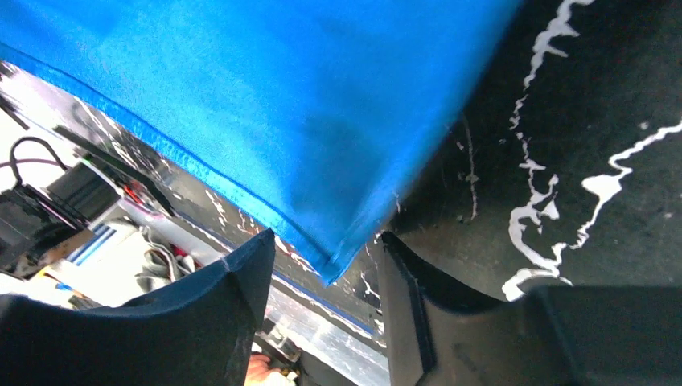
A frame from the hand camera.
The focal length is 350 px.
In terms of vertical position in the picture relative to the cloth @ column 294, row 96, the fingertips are further down.
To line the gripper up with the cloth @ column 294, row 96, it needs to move 0.3 in left.
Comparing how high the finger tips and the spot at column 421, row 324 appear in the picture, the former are higher.
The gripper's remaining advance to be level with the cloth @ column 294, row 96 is 0.5 in.
